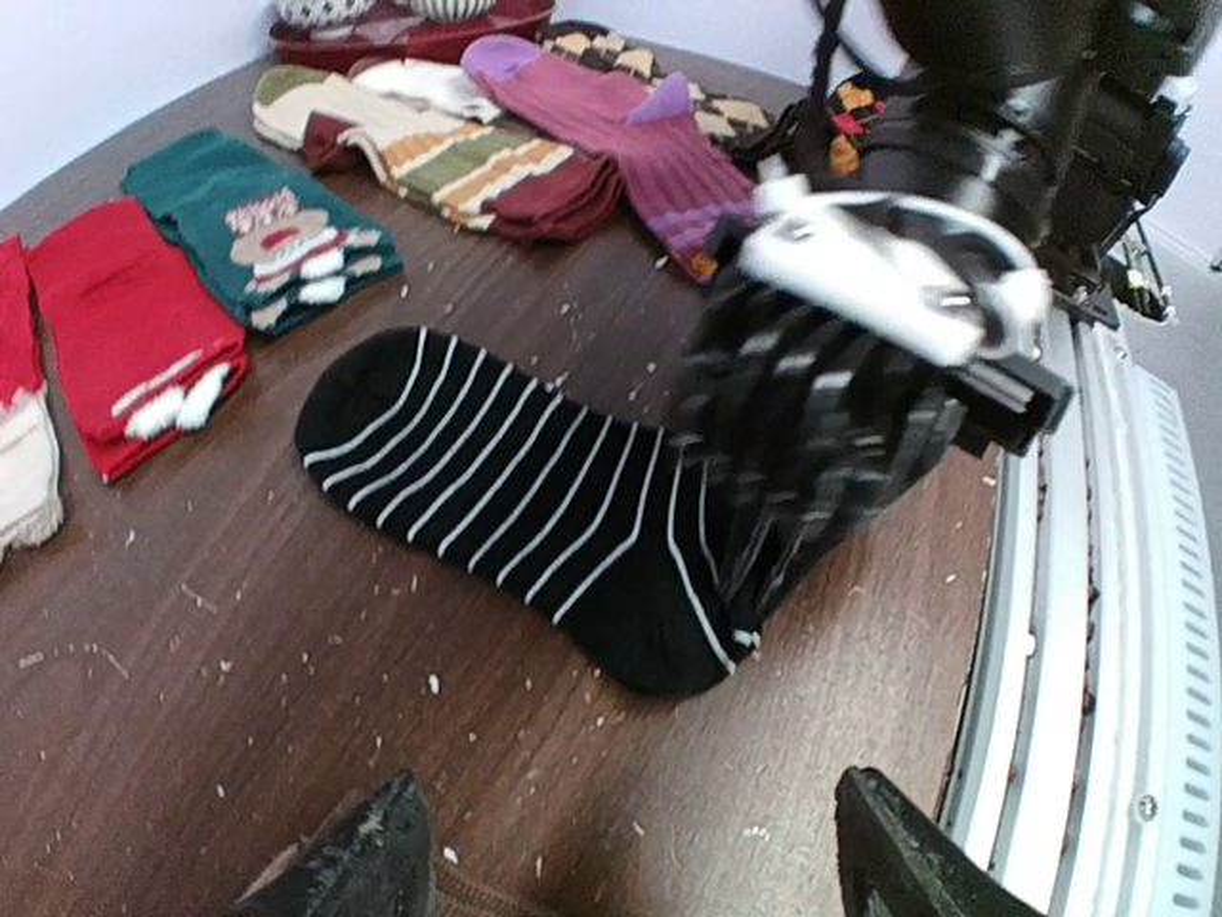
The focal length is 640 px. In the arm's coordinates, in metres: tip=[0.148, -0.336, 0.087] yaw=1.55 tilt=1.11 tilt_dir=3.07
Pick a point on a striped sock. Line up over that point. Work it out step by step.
Striped sock: at (566, 505)
Going straight down, the gripper lands at: (607, 849)
Error right in the picture ≈ -0.017 m
Error up in the picture ≈ 0.108 m
Picture right, in the arm's axes = (cos(yaw), sin(yaw)) = (cos(1.55), sin(1.55)) = (0.021, 1.000)
Picture up, in the arm's axes = (-sin(yaw), cos(yaw)) = (-1.000, 0.021)
Move = error right * picture right + error up * picture up = -0.017 * (0.021, 1.000) + 0.108 * (-1.000, 0.021) = (-0.108, -0.015) m
Target = tip + move = (0.148, -0.336) + (-0.108, -0.015) = (0.040, -0.351) m
Distance to move = sqrt((-0.108)^2 + (-0.015)^2) = 0.109 m
Lined up to begin with (within 0.02 m)? 0.109 >= 0.02, so no
